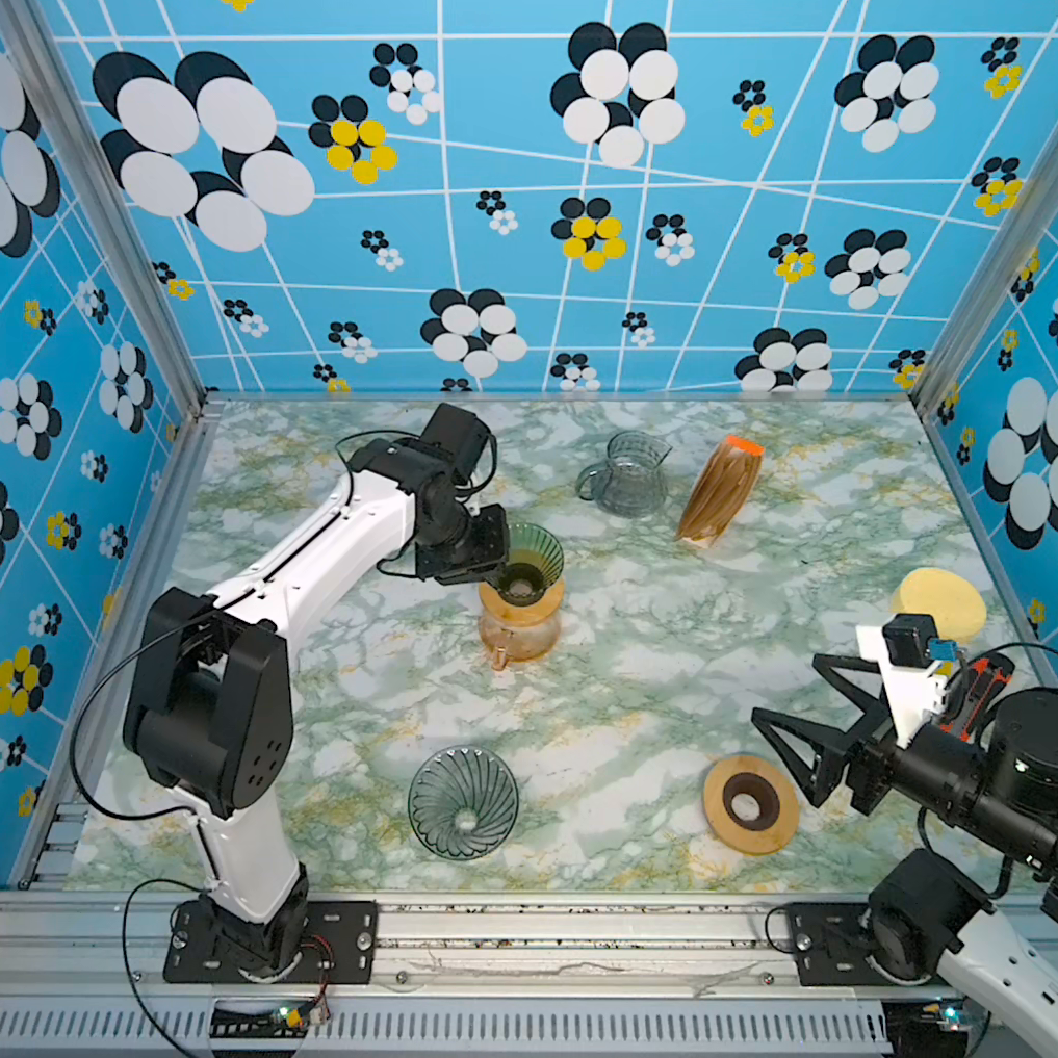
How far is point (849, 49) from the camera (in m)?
0.86
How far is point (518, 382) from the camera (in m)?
1.24
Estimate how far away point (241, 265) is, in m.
1.08
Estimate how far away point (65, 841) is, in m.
0.84
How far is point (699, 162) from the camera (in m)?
0.97
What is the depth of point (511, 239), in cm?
105.2
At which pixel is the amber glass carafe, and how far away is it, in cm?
(505, 643), 95.8 cm
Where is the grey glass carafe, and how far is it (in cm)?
(630, 481), 103.5 cm
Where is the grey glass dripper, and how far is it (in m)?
(462, 802), 0.821 m
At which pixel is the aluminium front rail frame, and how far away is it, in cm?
(460, 973), 73.9 cm
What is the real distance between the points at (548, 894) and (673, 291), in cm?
79.6
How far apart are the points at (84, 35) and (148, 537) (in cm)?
64.6
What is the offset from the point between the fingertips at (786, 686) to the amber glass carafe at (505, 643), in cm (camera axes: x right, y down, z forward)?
-24.3, 3.5, 30.5
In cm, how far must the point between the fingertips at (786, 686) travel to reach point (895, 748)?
10.3
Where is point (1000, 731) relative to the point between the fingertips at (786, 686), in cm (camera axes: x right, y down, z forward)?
7.2, -2.1, -17.2
